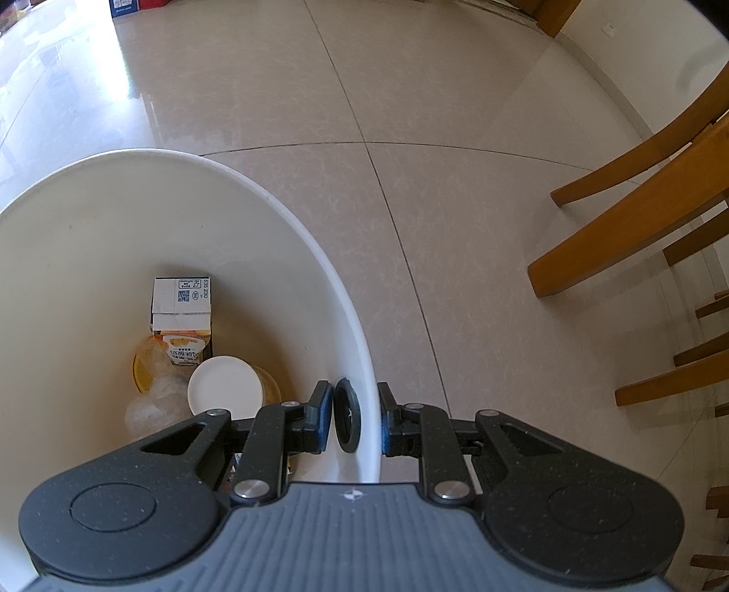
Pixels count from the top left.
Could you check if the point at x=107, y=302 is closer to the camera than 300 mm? Yep
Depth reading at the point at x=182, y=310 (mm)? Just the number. 200
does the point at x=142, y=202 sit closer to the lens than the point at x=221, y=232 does Yep
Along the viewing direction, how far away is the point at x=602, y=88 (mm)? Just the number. 1088
